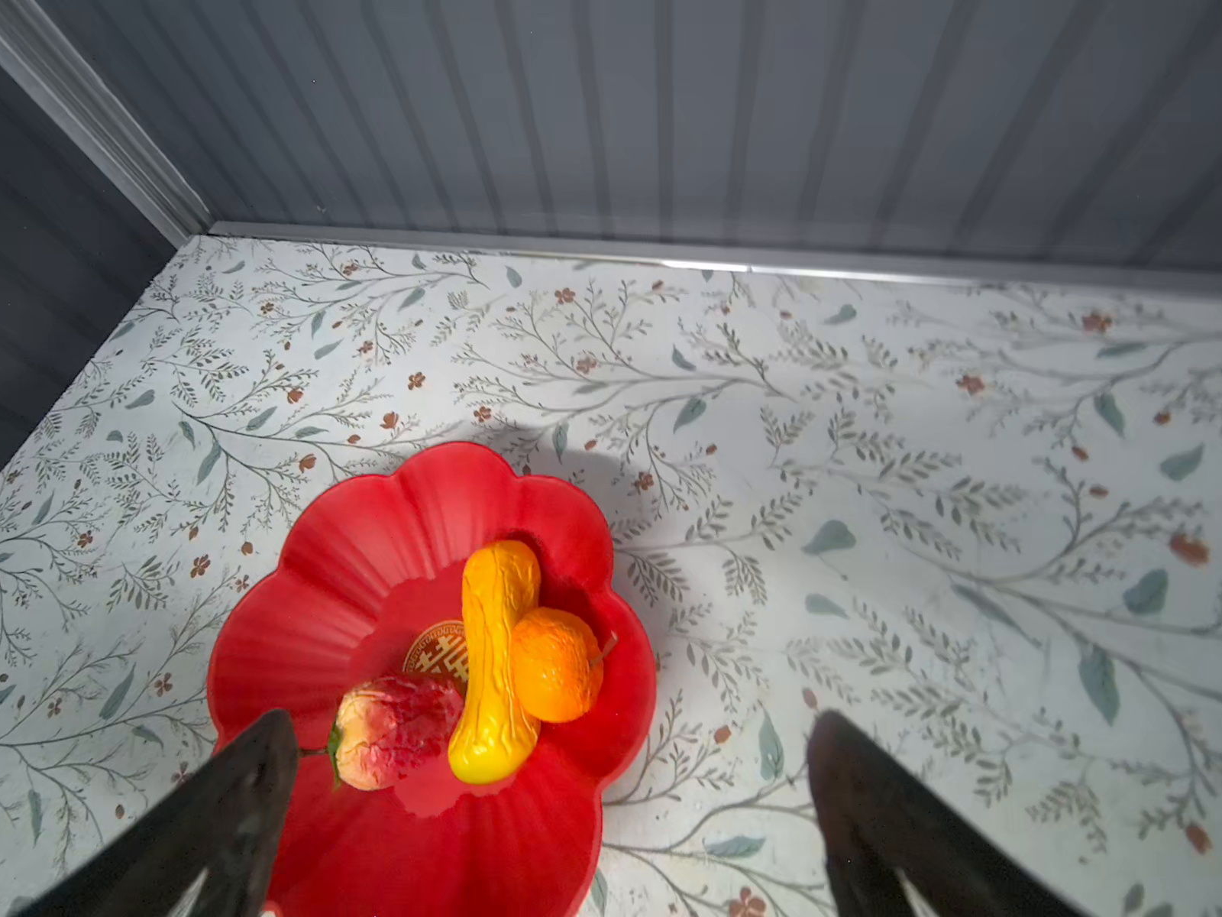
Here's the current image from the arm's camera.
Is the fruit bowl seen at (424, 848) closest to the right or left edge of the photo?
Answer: left
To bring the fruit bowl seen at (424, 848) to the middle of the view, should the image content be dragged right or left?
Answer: right
